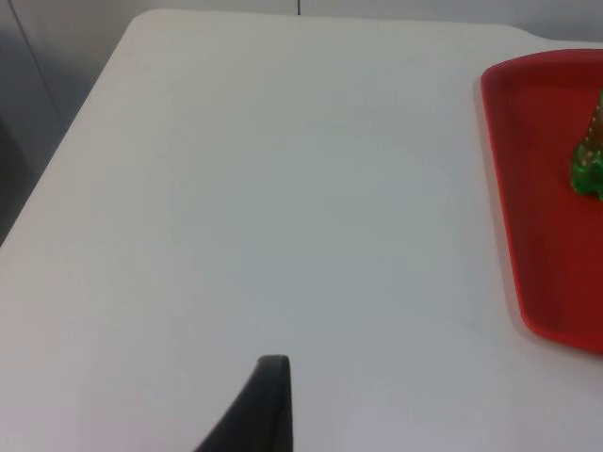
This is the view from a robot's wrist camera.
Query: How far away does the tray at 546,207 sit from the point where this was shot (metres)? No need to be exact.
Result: 0.53 m
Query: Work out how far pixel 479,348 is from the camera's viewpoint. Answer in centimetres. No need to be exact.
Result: 43 cm
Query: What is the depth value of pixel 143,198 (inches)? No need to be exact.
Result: 21 in
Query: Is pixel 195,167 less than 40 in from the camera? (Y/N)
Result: Y
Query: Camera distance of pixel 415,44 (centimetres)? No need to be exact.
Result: 70 cm
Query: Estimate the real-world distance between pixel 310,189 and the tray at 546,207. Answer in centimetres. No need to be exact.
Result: 22 cm
